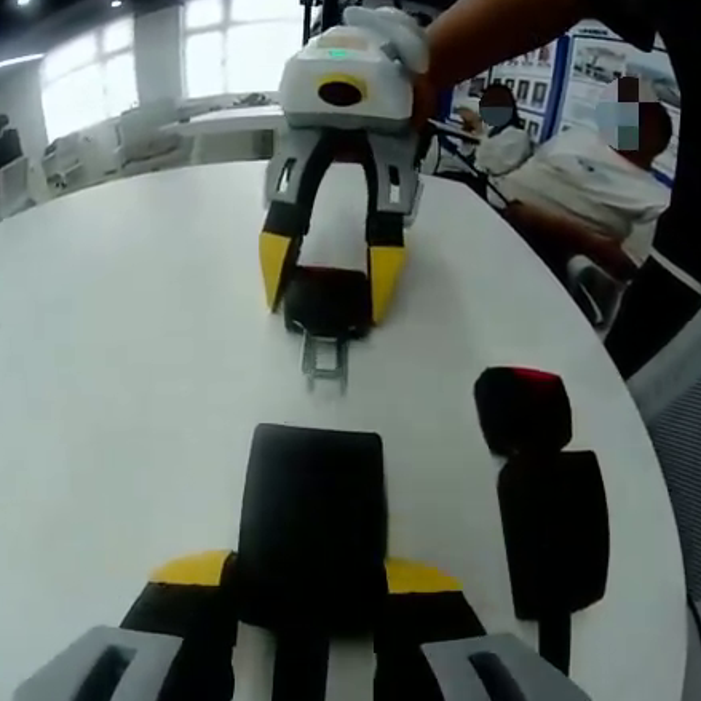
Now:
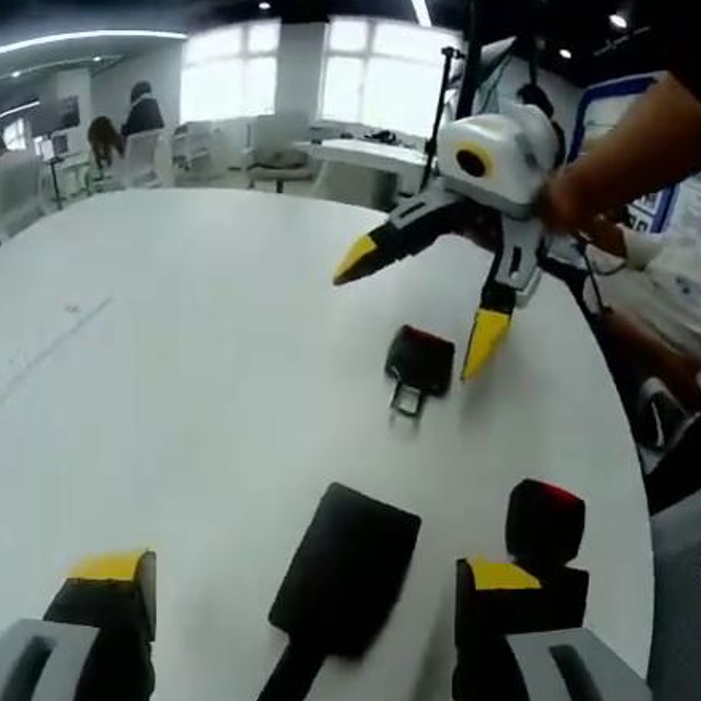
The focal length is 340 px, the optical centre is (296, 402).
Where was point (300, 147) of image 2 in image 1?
[170, 130]
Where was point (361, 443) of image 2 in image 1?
[284, 384]
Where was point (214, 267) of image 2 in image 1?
[93, 260]
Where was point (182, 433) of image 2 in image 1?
[89, 436]
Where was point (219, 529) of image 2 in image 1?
[154, 530]
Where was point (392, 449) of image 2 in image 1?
[321, 381]
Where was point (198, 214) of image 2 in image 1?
[72, 217]
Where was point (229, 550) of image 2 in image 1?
[171, 551]
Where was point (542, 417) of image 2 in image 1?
[477, 309]
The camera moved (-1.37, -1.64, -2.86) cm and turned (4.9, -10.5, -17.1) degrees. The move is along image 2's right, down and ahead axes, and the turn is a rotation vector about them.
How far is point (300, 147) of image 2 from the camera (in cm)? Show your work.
In image 1: (170, 130)
Lens distortion: too large to triangulate
Estimated depth ≈ 166.3 cm
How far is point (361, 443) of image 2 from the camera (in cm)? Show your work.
In image 1: (284, 384)
Lens distortion: small
Without the rotation = (284, 384) rotated by (-4.9, 10.5, 17.1) degrees = (347, 419)
Shift in y = 419 − 443 = -24 px
Pixels from centre = 419 − 402 = 17 px
Depth = (focal length × move down − pixels from centre × move ahead) / shift = (340 × (-1.64) − 17 × (-2.86)) / (-24) = (-557.6 − (-48.62)) / (-24) = -508.98 / (-24) = 21.2 cm
